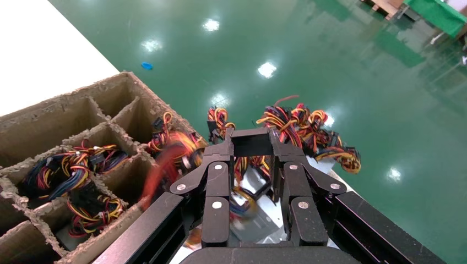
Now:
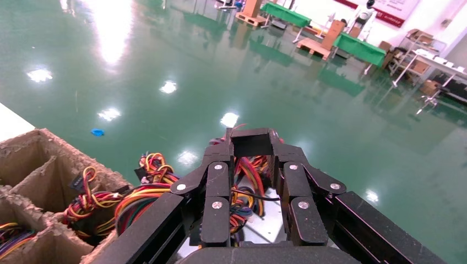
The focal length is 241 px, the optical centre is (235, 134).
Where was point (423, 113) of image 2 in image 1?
out of view
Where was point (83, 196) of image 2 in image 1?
[162, 135]
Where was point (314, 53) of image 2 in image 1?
[378, 9]
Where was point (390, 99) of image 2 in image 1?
[451, 78]
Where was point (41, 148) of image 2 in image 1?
[127, 87]
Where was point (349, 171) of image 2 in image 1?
[379, 146]
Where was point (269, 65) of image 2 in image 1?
[322, 16]
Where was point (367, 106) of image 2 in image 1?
[420, 81]
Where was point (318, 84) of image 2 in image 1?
[372, 47]
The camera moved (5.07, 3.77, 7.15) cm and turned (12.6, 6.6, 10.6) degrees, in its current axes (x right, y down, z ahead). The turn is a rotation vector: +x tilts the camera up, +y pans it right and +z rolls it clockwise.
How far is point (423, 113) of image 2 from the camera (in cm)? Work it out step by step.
In image 1: out of view, so can't triangulate
Depth ≈ 433.8 cm
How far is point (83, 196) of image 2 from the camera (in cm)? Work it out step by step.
In image 1: (162, 135)
Lens distortion: small
Corrected for the turn = (162, 135) rotated by (-12.6, -6.6, -10.6) degrees = (134, 207)
Parallax in x = 134 − 83 = 51 px
Pixels from centre = 134 − 235 = -101 px
Depth = (focal length × move right − pixels from centre × move ahead) ÷ parallax = (241 × 5.07 − (-101) × 7.15) ÷ 51 = (1221.87 − (-722.15)) ÷ 51 = 1944.02 ÷ 51 = 38.1 cm
